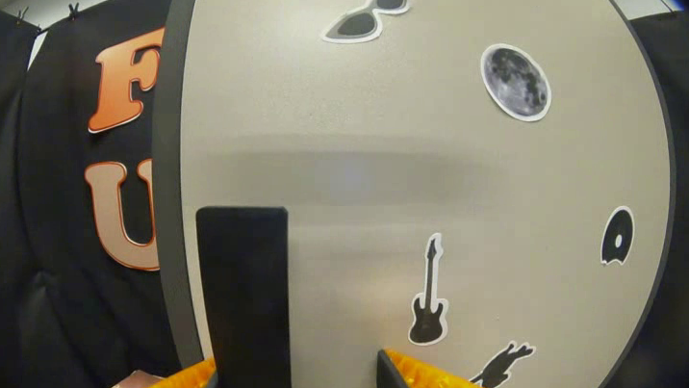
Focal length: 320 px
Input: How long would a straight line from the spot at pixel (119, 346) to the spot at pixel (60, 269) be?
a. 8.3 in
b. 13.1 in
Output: b
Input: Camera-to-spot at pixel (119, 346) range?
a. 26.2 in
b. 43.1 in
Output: a
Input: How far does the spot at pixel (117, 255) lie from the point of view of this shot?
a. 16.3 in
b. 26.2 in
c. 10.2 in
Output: b
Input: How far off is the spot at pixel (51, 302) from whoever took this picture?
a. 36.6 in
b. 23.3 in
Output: b
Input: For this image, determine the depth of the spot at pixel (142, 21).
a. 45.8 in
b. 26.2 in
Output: b
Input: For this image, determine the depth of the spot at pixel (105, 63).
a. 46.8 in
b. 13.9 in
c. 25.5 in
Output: c
